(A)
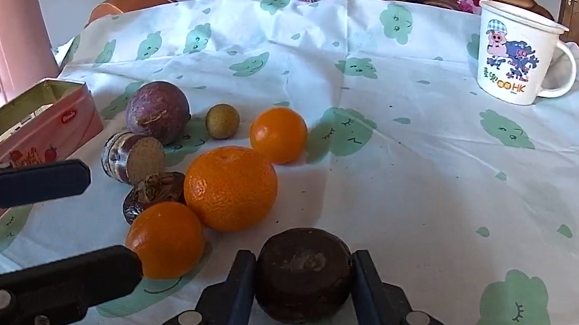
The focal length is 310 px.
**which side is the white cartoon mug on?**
right

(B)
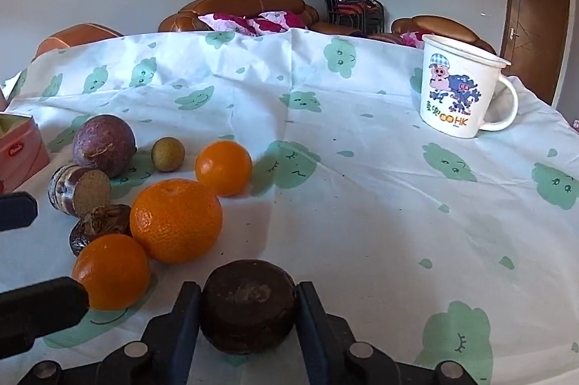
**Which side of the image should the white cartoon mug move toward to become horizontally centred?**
left

